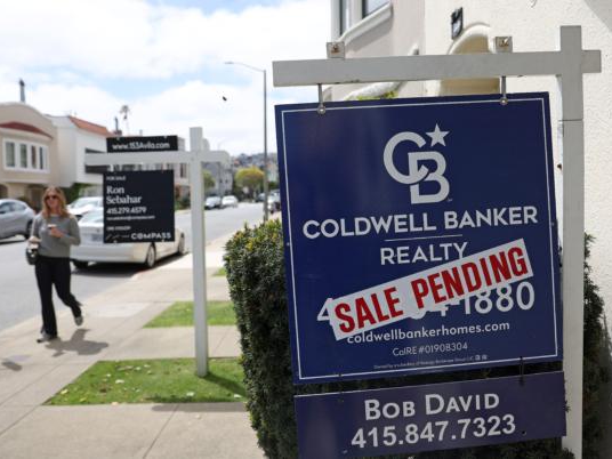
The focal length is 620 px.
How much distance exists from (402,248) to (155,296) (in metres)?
8.93

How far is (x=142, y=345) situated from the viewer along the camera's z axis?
7.08 m

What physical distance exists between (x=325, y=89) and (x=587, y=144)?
1061cm

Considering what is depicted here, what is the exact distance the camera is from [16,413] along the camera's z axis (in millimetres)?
4975

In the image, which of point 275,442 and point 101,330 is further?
point 101,330

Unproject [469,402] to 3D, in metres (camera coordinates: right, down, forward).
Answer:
(0.62, 0.66, 2.34)

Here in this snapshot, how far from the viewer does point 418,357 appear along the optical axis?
2.29 meters

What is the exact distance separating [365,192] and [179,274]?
37.9ft

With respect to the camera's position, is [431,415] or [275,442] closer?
[431,415]

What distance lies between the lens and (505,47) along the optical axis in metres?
2.33

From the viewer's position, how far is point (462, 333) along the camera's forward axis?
2.30 m

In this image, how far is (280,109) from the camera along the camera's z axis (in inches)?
87.8

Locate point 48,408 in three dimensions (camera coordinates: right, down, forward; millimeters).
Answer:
(-2091, 1452, 5075)

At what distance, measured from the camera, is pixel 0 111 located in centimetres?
4046

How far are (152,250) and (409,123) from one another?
537 inches

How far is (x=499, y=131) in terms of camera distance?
2.31 m

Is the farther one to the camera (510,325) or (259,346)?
(259,346)

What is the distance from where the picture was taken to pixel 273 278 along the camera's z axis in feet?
9.61

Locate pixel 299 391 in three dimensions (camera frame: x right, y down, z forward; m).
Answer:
(-0.03, 0.73, 2.79)

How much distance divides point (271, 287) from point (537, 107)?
142 centimetres

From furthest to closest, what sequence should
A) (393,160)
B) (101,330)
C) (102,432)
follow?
(101,330) → (102,432) → (393,160)

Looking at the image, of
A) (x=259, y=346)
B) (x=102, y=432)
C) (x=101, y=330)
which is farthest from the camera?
(x=101, y=330)

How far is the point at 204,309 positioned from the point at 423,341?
396cm
